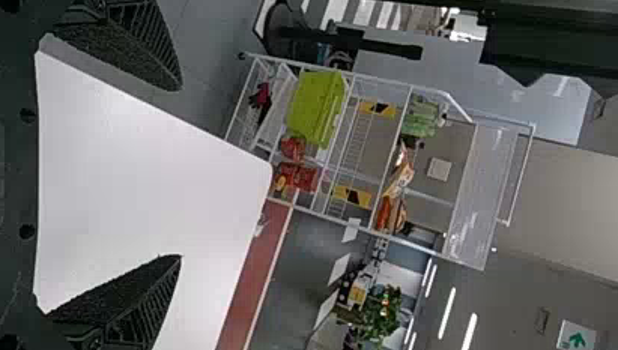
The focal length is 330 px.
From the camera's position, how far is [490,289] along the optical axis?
543.4cm

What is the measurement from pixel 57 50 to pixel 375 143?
1.781 m

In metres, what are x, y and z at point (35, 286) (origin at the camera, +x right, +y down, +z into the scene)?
(-0.214, 0.087, 0.254)

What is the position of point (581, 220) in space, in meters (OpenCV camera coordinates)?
(1.550, 0.257, 1.825)

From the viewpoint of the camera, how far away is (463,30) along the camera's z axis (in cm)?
561.9

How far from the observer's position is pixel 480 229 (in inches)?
61.39

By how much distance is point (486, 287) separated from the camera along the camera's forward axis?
5678 mm

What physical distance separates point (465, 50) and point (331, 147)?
3.774 ft

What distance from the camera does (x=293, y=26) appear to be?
2.093 m

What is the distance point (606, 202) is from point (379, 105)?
55.88 inches

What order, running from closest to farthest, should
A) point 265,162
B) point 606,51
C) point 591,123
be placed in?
point 265,162 → point 606,51 → point 591,123

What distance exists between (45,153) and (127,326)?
0.174 meters

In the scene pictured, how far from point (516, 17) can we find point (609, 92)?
587mm

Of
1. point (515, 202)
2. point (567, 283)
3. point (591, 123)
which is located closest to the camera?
point (515, 202)

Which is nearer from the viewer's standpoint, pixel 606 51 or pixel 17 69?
pixel 17 69

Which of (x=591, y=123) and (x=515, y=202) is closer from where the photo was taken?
(x=515, y=202)

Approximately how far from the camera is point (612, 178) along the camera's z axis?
71.58 inches

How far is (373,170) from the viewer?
224.7cm

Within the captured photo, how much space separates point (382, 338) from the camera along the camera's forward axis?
8727mm

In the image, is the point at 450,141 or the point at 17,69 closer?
the point at 17,69

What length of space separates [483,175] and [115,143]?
1685 mm

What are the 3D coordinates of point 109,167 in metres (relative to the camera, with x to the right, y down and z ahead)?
(-0.175, -0.007, 0.284)

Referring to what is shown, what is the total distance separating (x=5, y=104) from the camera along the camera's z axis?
0.083 metres
